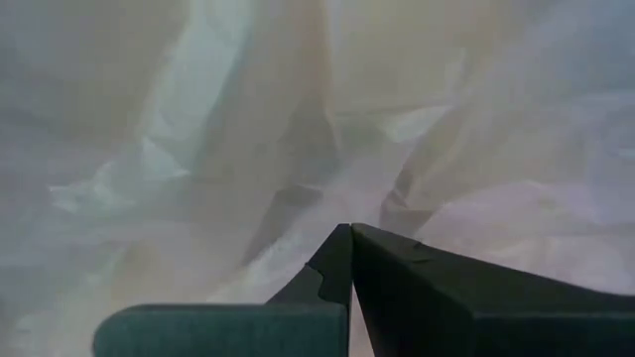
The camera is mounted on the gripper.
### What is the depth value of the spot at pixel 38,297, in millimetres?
~274 millimetres

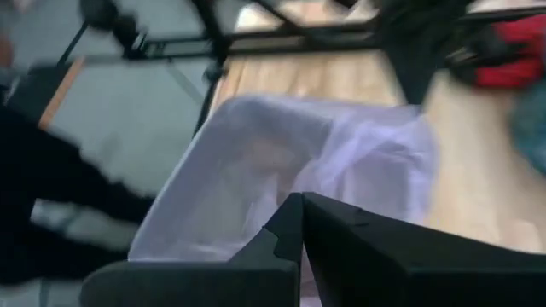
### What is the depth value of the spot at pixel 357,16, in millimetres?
~619 millimetres

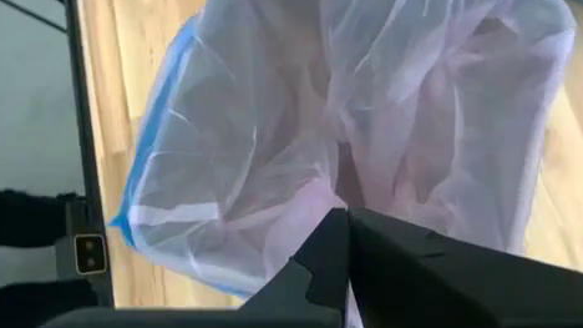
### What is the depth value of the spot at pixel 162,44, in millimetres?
~517 millimetres

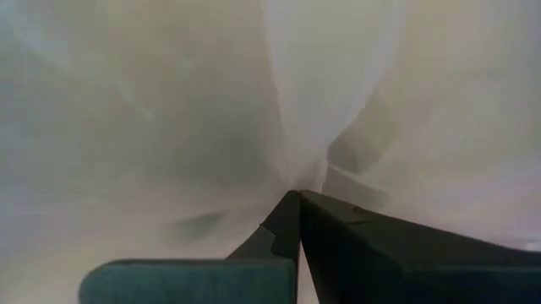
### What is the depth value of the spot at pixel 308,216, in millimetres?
~80 millimetres

